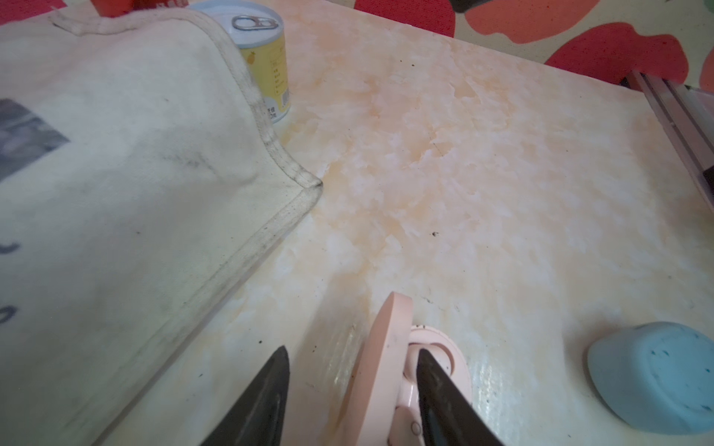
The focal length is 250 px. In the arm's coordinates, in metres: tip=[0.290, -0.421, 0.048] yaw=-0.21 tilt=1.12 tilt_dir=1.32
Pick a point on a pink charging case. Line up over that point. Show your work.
Pink charging case: pixel (385, 370)
Where the gripper would land: (346, 372)
Error right in the image ≈ 0.009 m
Error up in the image ≈ -0.005 m
Image right, in the arm's axes = (cos(yaw), sin(yaw)) = (cos(-0.21), sin(-0.21)) = (0.978, -0.208)
Image up, in the arm's axes = (-sin(yaw), cos(yaw)) = (0.208, 0.978)
Move = error right × image right + error up × image up = 0.009 × (0.978, -0.208) + (-0.005) × (0.208, 0.978) = (0.008, -0.007) m
Target = tip + move = (0.290, -0.421) + (0.008, -0.007) = (0.298, -0.428) m
Length of the move = √(0.008² + (-0.007)²) = 0.011 m
Lined up to begin with (within 0.02 m)? 0.011 < 0.02, so yes
